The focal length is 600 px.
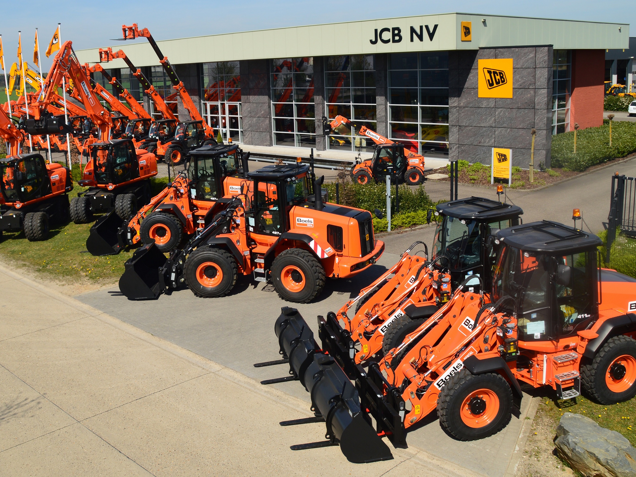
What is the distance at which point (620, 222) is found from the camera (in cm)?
1426

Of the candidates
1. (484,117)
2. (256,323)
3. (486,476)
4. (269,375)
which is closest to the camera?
(486,476)

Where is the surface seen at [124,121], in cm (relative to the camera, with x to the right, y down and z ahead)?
(-1096, -660, 3382)

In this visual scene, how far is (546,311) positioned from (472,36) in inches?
807

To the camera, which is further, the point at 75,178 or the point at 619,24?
the point at 619,24

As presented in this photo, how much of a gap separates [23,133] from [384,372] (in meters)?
20.5

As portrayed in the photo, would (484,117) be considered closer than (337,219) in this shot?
No

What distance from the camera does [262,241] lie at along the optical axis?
12.8m

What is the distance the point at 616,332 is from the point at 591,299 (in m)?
0.67

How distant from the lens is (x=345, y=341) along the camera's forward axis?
28.3 ft

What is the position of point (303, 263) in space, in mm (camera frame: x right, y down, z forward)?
(-283, 495, 11794)

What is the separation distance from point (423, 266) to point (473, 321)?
6.05 feet

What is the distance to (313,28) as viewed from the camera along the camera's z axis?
30.5 metres

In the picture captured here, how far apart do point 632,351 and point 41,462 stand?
7.50 m

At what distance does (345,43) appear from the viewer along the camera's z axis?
29278mm

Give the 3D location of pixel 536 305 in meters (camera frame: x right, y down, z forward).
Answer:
(2.69, 0.83, 7.54)

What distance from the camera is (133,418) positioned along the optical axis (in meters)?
8.10

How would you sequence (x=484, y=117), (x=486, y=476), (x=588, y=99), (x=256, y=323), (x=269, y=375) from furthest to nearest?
(x=588, y=99), (x=484, y=117), (x=256, y=323), (x=269, y=375), (x=486, y=476)

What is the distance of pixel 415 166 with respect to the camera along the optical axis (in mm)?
23054

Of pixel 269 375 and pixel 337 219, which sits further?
pixel 337 219

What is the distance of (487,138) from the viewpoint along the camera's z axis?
2595 cm

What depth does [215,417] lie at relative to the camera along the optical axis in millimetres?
8069

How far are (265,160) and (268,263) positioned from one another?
19855mm
